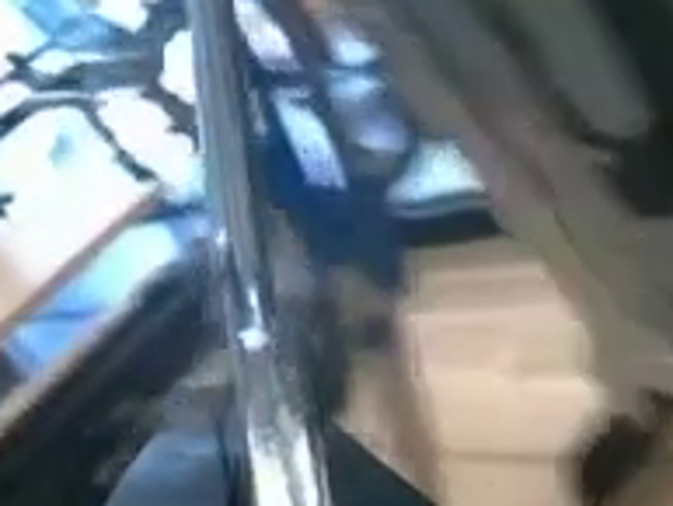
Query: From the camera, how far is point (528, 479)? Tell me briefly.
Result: Its depth is about 37.5 centimeters.
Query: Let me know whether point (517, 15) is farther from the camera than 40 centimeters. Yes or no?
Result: No.
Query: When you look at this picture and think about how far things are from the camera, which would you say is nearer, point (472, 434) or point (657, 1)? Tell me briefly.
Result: Point (657, 1) is closer.
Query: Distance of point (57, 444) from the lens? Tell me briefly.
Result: It's roughly 61.7 centimeters from the lens.
